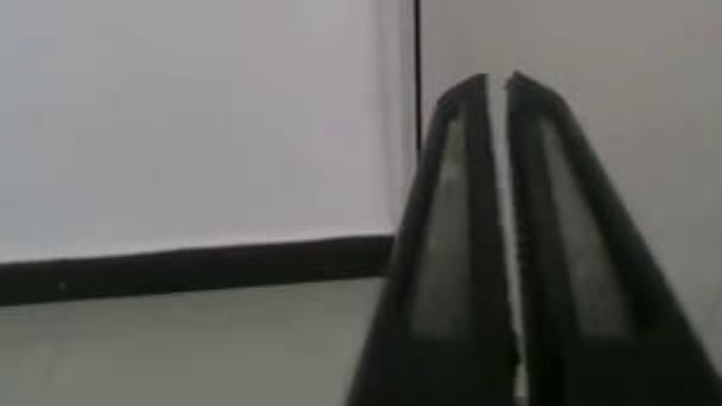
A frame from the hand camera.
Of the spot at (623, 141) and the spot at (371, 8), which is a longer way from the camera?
spot at (371, 8)
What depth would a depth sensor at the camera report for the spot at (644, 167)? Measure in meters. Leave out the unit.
0.375
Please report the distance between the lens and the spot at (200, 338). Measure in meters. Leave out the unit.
0.677
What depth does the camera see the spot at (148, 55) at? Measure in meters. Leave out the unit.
0.546
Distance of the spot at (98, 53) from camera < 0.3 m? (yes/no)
no
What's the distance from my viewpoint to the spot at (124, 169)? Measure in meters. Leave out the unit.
0.615
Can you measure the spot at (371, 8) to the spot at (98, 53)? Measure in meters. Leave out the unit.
0.188
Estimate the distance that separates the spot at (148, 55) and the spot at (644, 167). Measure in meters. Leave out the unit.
0.343
